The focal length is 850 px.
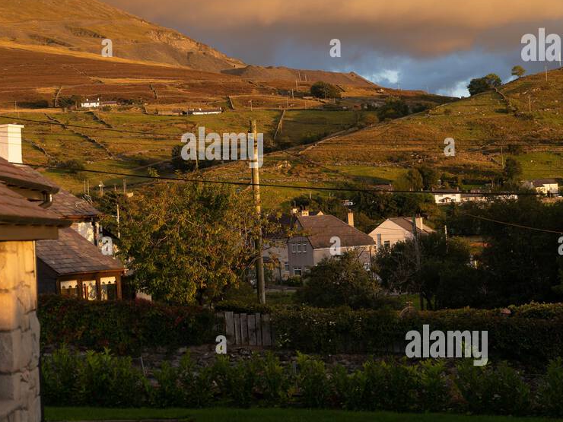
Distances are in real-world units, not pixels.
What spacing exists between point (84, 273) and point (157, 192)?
5.69 meters

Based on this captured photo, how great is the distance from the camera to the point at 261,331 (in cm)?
2306

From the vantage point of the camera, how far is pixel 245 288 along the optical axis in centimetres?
3630

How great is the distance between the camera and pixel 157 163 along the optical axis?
60755mm

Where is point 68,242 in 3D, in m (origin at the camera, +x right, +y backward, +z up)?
(-7.74, -30.48, -1.14)

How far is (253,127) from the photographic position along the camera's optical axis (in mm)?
28817

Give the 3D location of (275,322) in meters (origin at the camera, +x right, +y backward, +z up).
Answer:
(-0.18, -22.75, -2.96)

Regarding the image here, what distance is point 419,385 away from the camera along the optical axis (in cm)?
1695

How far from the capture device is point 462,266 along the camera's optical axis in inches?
1516

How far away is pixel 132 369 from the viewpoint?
19.4 m

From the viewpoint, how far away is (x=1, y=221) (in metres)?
7.01

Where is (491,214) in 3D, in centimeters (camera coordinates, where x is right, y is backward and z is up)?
(860, -3562, -11)

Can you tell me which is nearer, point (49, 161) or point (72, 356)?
point (72, 356)

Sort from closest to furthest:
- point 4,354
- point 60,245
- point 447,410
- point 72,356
point 4,354, point 447,410, point 72,356, point 60,245

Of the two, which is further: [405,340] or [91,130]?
[91,130]

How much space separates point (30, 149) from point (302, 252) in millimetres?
23715

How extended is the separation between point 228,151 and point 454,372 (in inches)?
1425

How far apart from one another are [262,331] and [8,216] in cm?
1644

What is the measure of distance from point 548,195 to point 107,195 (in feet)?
71.8

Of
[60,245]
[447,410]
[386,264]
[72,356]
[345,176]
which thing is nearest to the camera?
[447,410]

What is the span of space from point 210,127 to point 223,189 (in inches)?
1663

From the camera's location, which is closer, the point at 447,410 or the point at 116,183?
the point at 447,410

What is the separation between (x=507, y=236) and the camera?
3487 centimetres
